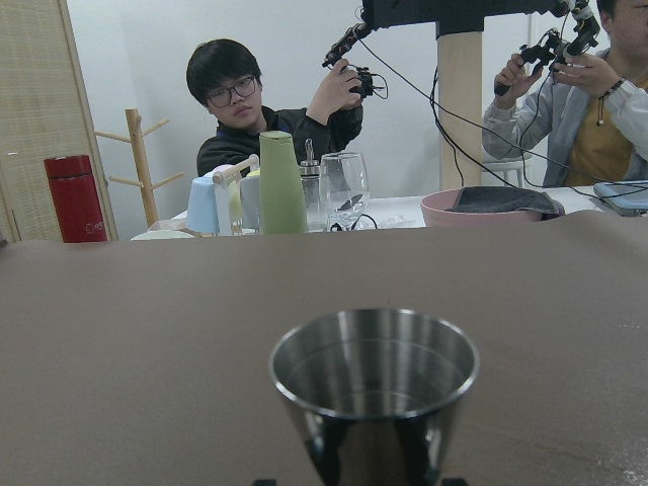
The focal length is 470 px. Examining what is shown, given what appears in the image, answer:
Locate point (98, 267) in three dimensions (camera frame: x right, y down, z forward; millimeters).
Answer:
(-271, 26, 565)

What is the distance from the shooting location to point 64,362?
351mm

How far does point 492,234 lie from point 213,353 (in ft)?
1.21

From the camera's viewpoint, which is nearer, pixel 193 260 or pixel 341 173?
pixel 193 260

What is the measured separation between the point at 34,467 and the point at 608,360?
0.34m

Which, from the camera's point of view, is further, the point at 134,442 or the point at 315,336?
the point at 134,442

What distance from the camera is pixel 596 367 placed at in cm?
29.4

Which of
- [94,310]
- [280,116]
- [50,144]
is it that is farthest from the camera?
[50,144]

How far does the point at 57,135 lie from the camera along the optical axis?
1615mm

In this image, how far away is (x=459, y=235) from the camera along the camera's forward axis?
572mm

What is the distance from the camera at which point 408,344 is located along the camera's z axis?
12.5 centimetres

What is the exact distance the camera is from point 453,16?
106.9cm

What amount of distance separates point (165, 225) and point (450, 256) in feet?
2.06

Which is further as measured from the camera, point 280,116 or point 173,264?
point 280,116

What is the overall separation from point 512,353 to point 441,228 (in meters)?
0.31

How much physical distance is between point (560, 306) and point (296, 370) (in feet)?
1.05

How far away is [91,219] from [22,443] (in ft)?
1.72

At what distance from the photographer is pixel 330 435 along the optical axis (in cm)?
9.9

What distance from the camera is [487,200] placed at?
825mm

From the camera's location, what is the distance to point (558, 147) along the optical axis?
4.733 ft

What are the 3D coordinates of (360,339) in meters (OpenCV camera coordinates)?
(0.010, 0.026, 0.130)

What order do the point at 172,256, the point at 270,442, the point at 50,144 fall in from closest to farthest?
the point at 270,442
the point at 172,256
the point at 50,144

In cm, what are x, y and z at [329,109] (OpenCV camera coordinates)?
(1.3, -36.0, 124.7)
